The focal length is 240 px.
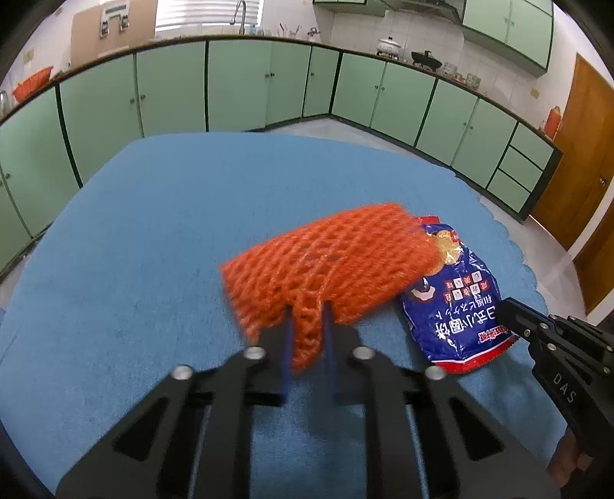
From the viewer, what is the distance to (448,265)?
0.155 m

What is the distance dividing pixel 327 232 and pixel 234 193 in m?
0.118

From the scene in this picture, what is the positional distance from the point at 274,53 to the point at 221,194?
1.701m

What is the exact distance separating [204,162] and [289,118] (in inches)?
73.30

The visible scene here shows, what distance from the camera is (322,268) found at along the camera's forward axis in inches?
4.64

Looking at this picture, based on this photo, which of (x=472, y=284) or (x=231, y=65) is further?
(x=231, y=65)

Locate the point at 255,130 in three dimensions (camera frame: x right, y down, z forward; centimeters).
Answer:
(-41.8, -93.9, 161.4)

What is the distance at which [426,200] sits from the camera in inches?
9.65

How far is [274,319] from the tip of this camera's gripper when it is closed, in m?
0.026

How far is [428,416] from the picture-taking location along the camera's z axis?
2.03 inches

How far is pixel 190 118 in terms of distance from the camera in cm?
113.7

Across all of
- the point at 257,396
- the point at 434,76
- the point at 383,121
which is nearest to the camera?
the point at 257,396

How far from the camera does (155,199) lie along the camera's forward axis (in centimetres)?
18.9

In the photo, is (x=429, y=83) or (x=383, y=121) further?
(x=383, y=121)

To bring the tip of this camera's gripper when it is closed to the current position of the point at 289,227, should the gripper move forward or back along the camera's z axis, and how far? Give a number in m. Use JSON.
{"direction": "forward", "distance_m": 0.054}

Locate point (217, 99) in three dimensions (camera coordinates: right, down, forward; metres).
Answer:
(-0.583, -0.967, 1.180)

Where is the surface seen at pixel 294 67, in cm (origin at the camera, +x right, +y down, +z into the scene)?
(-11.7, -145.1, 142.8)

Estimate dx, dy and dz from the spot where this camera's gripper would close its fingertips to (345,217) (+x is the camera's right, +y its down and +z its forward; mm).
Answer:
(22, -55, 8)

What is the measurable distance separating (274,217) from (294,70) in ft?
6.192

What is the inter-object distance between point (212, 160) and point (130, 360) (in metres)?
0.228

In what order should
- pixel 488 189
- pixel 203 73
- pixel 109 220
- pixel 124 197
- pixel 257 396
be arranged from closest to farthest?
pixel 257 396, pixel 109 220, pixel 124 197, pixel 203 73, pixel 488 189

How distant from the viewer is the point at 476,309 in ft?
0.440

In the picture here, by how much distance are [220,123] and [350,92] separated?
132.0cm

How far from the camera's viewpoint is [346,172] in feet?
0.851

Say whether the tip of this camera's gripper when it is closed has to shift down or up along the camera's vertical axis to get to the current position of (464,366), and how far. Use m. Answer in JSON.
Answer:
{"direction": "down", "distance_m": 0.037}

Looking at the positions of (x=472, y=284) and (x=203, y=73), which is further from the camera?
(x=203, y=73)

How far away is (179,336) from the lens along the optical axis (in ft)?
0.369
